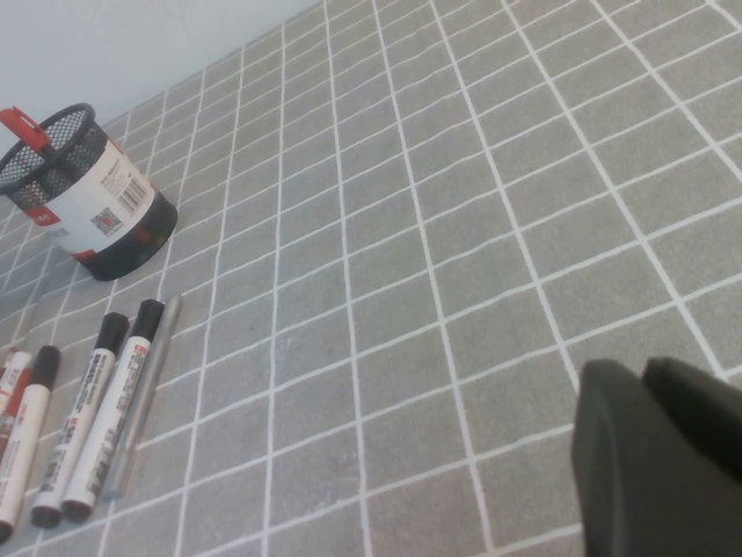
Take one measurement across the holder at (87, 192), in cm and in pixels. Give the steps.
Real size ≈ 7.7 cm
Edge pixels: (33, 220), (118, 148)
Apparent size = sqrt((118 - 33)^2 + (220 - 148)^2) = 111 px
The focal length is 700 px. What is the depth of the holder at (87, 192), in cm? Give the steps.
Depth = focal length * real size / apparent size = 700 * 7.7 / 111 = 48.6 cm
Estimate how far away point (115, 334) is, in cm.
44.4
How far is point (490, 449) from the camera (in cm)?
27.5
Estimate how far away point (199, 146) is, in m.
0.619
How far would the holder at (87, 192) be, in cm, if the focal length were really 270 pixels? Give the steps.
Depth = focal length * real size / apparent size = 270 * 7.7 / 111 = 18.7 cm
